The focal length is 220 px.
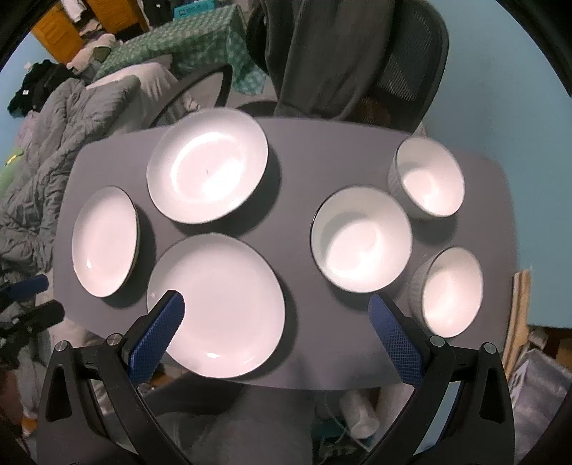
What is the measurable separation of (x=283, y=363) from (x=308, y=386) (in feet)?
0.140

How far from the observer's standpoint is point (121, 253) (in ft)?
0.822

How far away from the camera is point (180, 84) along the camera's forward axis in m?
0.398

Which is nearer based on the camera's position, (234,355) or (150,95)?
(234,355)

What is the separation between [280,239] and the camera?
0.239 meters

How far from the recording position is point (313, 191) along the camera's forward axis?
0.809 feet

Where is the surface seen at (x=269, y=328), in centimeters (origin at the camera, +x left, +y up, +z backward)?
(0.8, -10.2, -21.4)

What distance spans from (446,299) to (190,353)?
0.313 metres

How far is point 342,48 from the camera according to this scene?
0.308 meters

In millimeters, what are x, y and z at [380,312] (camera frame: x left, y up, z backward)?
(-47, -37, -89)

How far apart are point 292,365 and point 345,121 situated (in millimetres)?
480

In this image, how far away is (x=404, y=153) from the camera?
239mm

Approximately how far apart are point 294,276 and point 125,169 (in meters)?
0.299

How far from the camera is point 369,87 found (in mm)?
350

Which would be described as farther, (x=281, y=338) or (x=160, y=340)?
(x=281, y=338)

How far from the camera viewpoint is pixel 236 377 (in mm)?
201

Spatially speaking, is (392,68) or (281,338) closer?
(281,338)
